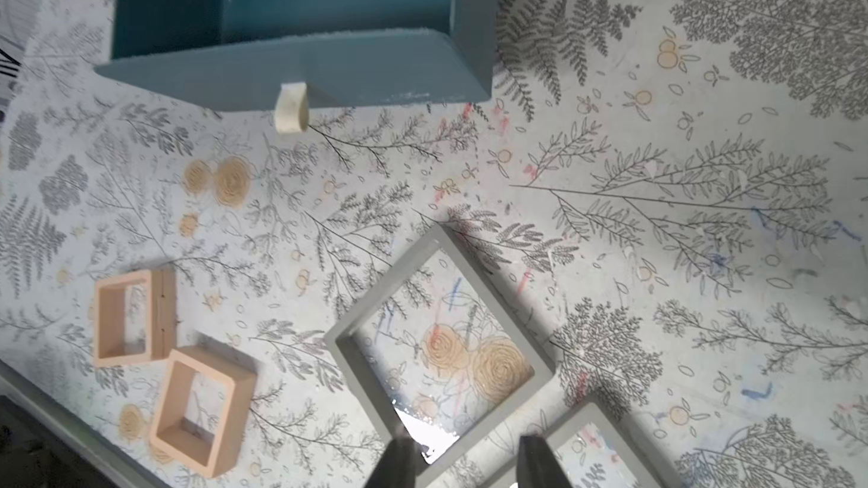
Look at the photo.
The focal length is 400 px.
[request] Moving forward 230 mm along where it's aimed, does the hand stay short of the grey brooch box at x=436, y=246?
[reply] no
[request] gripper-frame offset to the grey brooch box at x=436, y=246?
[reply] Move 2.0 cm left, 3.5 cm down and 16.2 cm forward.
